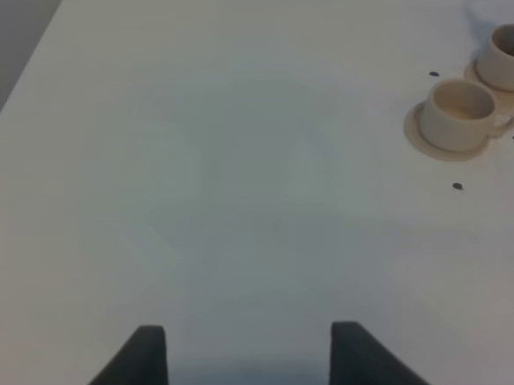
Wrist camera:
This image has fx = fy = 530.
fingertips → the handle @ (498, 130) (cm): 33.2
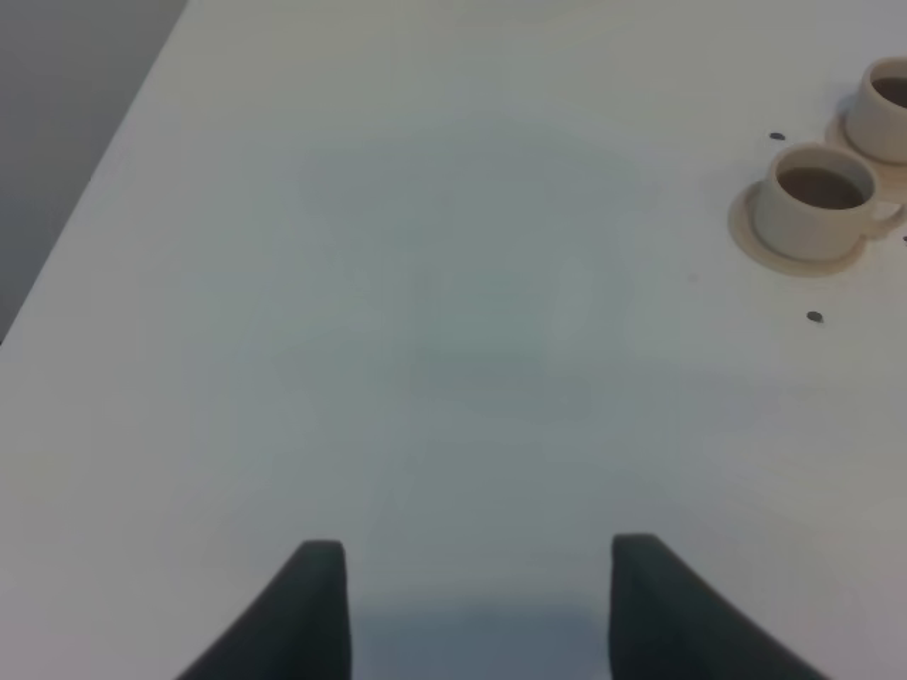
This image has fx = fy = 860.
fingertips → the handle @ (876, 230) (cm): 33.2
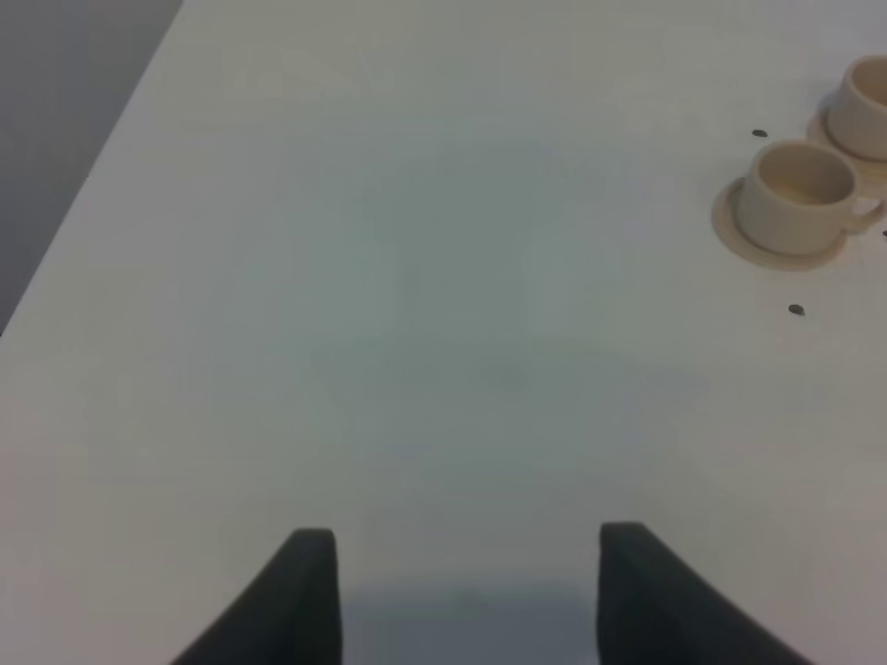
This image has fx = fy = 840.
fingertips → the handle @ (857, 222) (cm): 33.2
